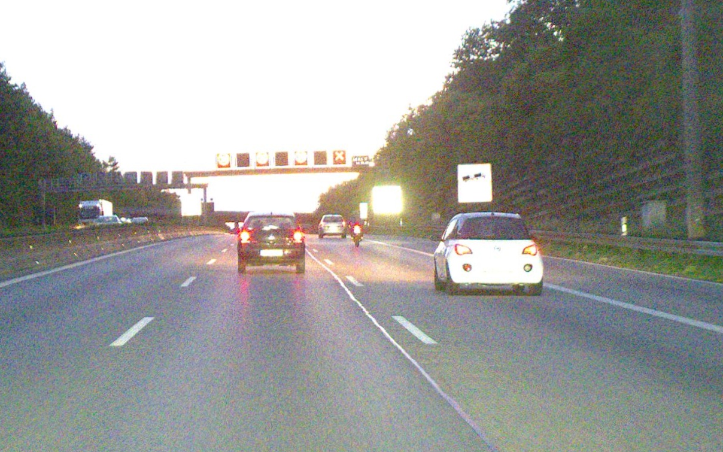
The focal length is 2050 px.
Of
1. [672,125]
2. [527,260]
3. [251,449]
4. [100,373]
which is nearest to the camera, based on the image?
[251,449]

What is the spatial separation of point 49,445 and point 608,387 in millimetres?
5966

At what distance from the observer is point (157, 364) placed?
63.9ft

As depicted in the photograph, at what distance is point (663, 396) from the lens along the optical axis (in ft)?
54.2

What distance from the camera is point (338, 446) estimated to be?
12973 millimetres

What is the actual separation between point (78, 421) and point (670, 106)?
219ft

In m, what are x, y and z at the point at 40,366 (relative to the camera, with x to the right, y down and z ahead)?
(-3.03, 1.31, 19.33)

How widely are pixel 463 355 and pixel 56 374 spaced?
15.1ft

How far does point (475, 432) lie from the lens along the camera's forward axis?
45.2ft

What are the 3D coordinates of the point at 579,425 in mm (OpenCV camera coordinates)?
(1512, 1384, 14325)

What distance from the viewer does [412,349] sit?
854 inches

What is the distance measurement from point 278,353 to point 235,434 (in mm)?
7336

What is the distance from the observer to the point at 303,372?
18702mm

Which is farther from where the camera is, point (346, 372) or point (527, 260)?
point (527, 260)

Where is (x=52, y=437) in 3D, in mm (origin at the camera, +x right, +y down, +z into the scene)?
(-2035, 1387, 13467)

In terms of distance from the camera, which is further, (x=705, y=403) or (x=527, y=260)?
(x=527, y=260)

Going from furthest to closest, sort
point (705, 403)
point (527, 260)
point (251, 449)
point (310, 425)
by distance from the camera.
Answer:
point (527, 260)
point (705, 403)
point (310, 425)
point (251, 449)

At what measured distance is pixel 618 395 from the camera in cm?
1662

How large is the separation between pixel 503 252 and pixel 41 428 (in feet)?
69.0

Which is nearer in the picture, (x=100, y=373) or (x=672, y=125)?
(x=100, y=373)

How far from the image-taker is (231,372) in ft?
61.3

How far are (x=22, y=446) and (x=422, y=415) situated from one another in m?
3.28

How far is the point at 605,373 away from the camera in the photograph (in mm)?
18909
